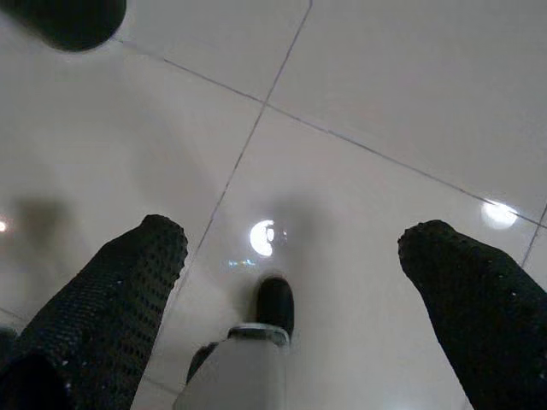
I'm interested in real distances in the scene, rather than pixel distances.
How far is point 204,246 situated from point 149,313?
0.550m

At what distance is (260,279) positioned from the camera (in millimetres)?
612

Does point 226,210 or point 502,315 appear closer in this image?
point 502,315

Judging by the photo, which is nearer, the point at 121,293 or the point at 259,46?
the point at 121,293

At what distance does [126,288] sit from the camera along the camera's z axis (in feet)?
0.224

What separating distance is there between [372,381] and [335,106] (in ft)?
1.608

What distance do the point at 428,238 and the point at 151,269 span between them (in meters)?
0.069

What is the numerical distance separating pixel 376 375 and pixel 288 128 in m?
0.461

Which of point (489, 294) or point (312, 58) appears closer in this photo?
point (489, 294)

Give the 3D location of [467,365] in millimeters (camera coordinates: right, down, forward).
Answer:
(42, 35, 73)

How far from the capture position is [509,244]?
2.052ft

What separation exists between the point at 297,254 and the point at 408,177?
0.816 feet

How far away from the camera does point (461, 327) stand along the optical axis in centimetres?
7.4

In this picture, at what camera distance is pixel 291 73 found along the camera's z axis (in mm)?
639

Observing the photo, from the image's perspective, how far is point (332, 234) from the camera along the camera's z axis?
619 mm

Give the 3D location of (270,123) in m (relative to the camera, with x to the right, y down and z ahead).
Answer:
(-0.002, -0.144, 0.635)

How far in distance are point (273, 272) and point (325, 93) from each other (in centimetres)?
34.0

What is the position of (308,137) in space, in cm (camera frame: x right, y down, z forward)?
(6.8, -11.9, 63.3)

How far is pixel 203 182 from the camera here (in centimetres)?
62.9

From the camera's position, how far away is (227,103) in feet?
2.090

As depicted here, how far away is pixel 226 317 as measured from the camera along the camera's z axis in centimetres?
61.0
